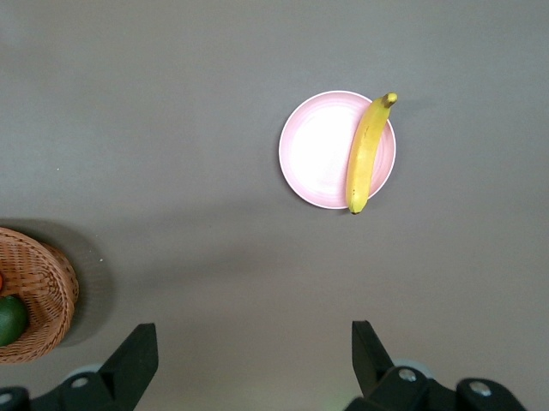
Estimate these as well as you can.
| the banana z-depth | 53.1cm. |
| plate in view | True. |
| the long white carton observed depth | Not in view. |
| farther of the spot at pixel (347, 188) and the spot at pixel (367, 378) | The spot at pixel (347, 188). |
